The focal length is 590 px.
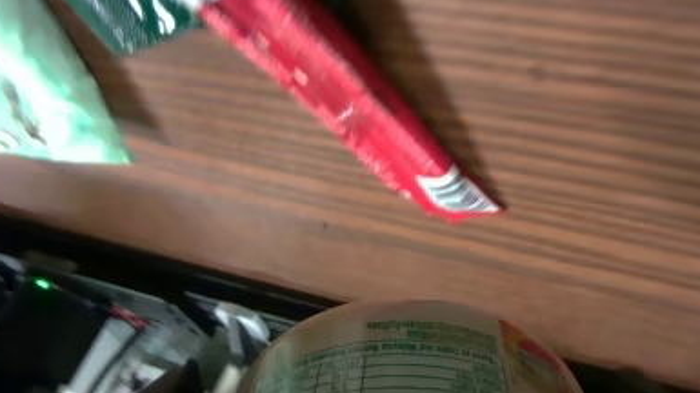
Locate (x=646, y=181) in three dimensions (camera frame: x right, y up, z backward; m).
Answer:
(0.086, 0.004, -0.164)

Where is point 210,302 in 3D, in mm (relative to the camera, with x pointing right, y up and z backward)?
(-83, -64, -367)

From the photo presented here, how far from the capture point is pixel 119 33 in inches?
6.90

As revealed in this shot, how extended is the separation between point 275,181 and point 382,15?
11.2 centimetres

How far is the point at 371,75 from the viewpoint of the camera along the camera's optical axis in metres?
0.148

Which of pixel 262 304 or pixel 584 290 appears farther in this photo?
pixel 262 304

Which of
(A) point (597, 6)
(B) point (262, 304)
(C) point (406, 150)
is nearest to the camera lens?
(A) point (597, 6)

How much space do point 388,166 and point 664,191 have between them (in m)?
0.083

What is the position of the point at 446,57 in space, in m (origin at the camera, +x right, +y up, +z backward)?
(0.026, 0.037, -0.153)

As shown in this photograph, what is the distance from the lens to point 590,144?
0.526 ft

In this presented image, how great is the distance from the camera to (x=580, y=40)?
0.434 ft

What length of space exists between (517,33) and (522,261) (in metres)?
0.117

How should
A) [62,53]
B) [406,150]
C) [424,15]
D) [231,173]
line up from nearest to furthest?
[424,15], [406,150], [62,53], [231,173]

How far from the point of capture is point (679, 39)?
0.122 metres

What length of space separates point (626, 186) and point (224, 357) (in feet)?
0.988

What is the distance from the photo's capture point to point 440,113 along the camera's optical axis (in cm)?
17.3

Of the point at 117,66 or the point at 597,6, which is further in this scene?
the point at 117,66

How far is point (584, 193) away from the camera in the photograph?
0.591 ft

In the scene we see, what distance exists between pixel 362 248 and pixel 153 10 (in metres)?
0.147

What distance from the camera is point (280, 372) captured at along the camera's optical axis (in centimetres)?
8.5

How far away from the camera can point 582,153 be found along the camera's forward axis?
16.5 centimetres

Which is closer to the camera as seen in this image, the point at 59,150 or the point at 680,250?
the point at 680,250

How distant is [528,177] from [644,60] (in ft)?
0.198
